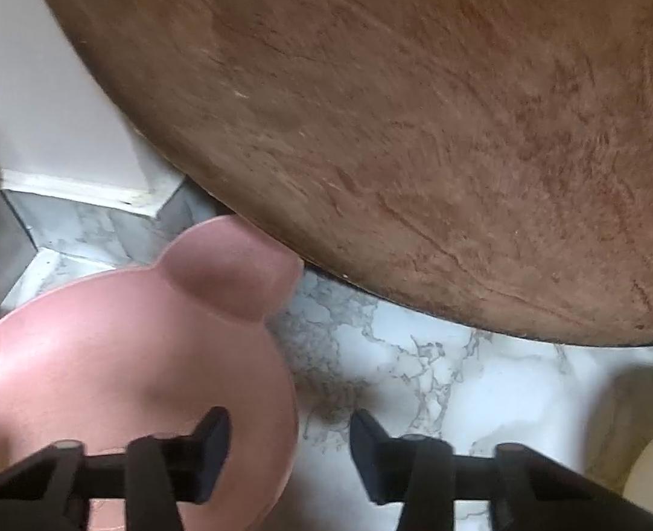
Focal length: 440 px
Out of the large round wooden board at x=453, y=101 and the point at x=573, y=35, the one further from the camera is the large round wooden board at x=453, y=101.
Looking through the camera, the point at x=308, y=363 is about 21 cm away.
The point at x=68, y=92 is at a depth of 17 cm.
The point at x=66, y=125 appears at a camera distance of 19 cm.
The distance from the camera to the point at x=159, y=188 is 21 cm.
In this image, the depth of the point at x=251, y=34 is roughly 12 cm.
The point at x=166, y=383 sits 20 cm from the camera.
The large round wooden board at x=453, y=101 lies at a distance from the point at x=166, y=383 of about 17 cm.
